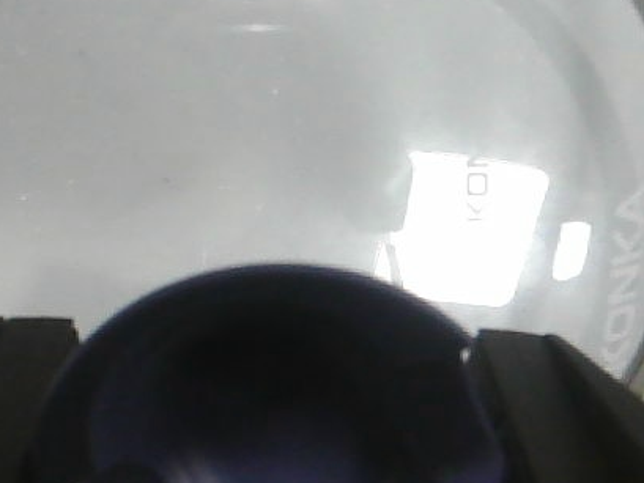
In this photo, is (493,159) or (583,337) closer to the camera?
(493,159)

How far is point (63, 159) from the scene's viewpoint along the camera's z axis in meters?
0.166

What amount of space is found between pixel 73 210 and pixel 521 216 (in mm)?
104

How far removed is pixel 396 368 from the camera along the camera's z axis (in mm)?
103

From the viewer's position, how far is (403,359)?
10.2cm

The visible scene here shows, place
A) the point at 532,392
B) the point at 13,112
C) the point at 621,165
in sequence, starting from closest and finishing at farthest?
the point at 532,392, the point at 13,112, the point at 621,165

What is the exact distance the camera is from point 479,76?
0.173m

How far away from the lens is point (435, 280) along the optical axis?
0.617ft

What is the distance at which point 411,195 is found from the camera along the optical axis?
7.09 inches

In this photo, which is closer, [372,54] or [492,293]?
[372,54]

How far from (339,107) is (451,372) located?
8.4cm

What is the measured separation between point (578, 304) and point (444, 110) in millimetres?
62

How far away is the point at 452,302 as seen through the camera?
0.191 m

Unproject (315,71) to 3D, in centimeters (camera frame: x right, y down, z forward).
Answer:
(-0.1, -3.7, 16.6)

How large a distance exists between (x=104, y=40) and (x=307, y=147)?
0.049m

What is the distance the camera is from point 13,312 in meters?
0.174

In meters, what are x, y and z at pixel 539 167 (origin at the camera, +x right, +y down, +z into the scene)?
(0.050, -0.017, 0.183)

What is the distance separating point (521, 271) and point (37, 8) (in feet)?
0.411

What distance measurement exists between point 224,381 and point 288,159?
79 millimetres

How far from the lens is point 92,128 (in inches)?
6.44

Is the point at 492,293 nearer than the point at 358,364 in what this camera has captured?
No

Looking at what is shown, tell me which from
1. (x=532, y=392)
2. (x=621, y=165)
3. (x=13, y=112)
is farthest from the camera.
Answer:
(x=621, y=165)

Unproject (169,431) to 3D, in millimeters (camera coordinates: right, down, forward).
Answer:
(-20, 25, 102)
